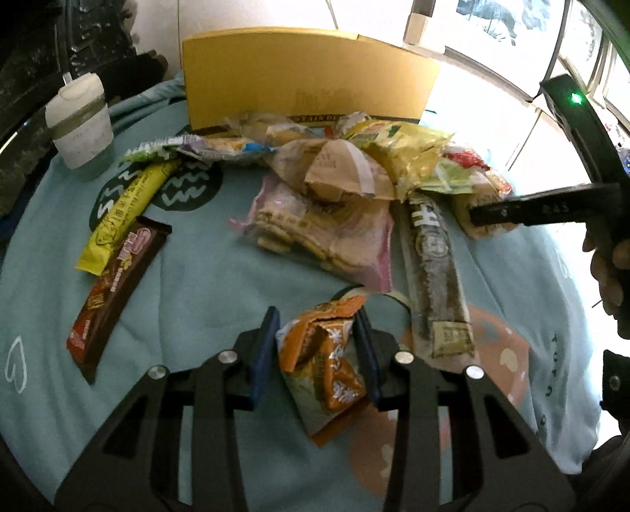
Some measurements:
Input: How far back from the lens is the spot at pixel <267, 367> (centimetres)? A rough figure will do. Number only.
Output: 9
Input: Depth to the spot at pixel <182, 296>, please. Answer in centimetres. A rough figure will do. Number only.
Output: 13
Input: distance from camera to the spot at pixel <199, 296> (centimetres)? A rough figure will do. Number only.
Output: 13
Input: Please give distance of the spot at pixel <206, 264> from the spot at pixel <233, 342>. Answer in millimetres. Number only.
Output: 56
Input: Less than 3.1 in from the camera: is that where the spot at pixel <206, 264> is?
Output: no
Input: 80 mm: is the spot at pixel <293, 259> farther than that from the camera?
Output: yes
